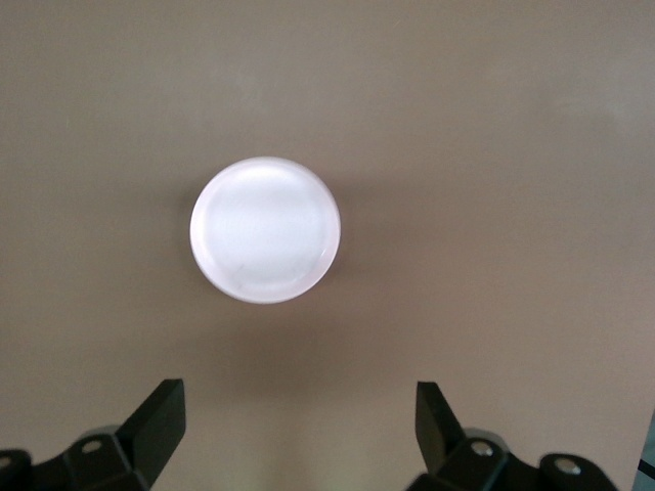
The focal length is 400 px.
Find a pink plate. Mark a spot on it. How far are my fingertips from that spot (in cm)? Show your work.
Where the fingertips would meet: pixel (303, 391), depth ~ 16.4 cm
Pink plate: pixel (265, 229), depth ~ 50.6 cm
Forward = object depth - fingertip depth = 50.6 - 16.4 = 34.2 cm
Right of the fingertips ~ -7.1 cm
Down from the fingertips ~ -8.2 cm
Distance = sqrt(forward**2 + right**2 + down**2) = sqrt(34.2**2 + (-7.1)**2 + (-8.2)**2) = 35.9 cm
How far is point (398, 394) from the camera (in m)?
0.598
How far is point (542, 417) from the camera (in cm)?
65.4
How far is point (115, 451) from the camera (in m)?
0.105
